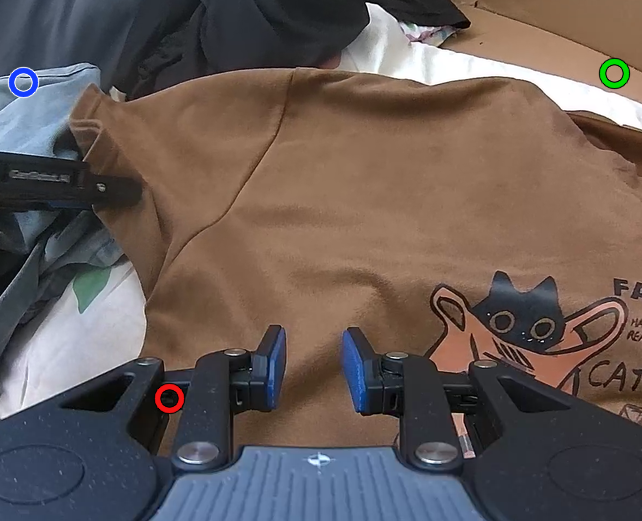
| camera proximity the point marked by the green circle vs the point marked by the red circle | The point marked by the red circle. |
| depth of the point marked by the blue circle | 30.8 centimetres. |
